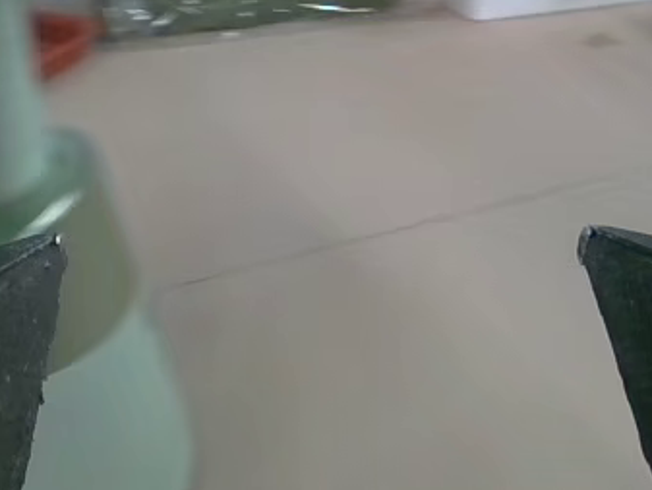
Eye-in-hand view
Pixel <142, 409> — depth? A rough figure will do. Roughly 18 cm.
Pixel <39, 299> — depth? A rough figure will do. Roughly 9 cm.
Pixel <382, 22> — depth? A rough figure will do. Roughly 55 cm.
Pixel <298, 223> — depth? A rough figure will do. Roughly 33 cm.
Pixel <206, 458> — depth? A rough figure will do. Roughly 22 cm.
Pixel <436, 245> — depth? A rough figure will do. Roughly 32 cm.
